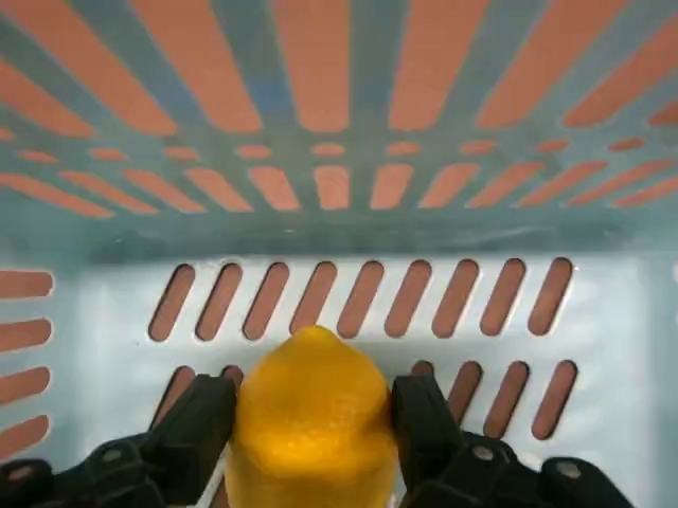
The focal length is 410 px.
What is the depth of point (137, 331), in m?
0.188
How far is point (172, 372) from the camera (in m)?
0.188
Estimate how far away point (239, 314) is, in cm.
18.9
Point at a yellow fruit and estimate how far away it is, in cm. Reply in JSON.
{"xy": [313, 443], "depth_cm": 11.8}
